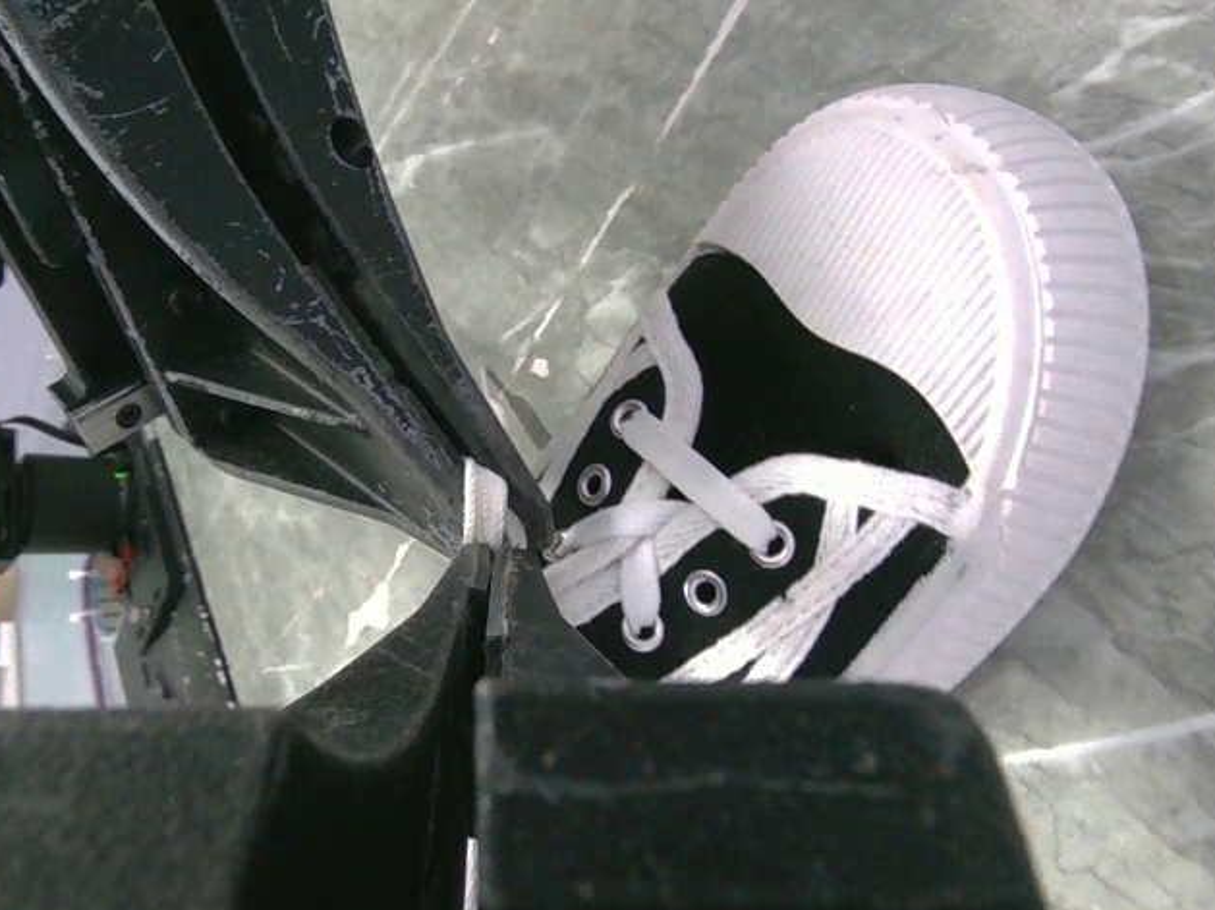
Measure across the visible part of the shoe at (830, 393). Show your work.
Actual size ≈ 8.9 cm
Edges: (672, 282), (1068, 559)
Apparent size = √((1068 - 672)² + (559 - 282)²) = 483 px
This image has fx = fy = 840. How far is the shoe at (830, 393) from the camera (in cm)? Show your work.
Distance from the camera = focal length × actual size / apparent size = 840 × 8.9 / 483 = 15.5 cm
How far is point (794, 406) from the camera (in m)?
0.15
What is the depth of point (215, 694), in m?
0.44
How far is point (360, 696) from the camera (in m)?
0.08
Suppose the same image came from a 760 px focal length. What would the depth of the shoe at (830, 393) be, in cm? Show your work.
Distance from the camera = focal length × actual size / apparent size = 760 × 8.9 / 483 = 14.0 cm
